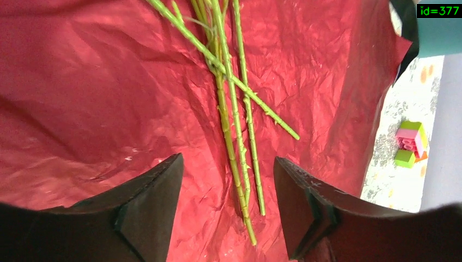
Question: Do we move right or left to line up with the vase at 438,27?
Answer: Right

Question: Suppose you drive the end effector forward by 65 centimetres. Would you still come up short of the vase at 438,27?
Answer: No

